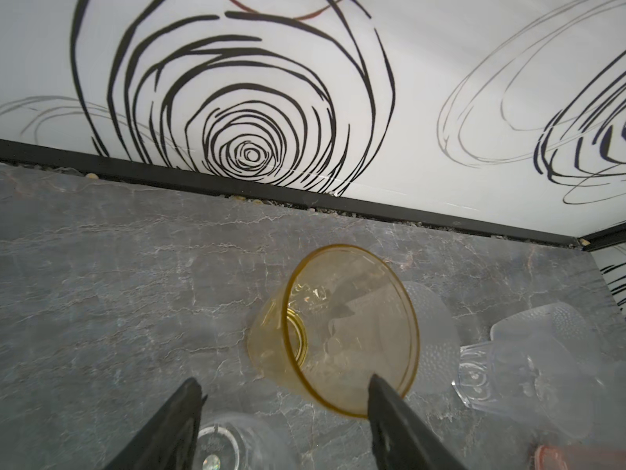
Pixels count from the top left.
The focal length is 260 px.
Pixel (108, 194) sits 23.6 cm from the camera.
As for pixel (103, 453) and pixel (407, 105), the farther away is pixel (407, 105).
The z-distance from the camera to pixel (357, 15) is 20.9 cm.
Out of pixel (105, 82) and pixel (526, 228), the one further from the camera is pixel (526, 228).
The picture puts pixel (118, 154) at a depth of 26.9 cm.
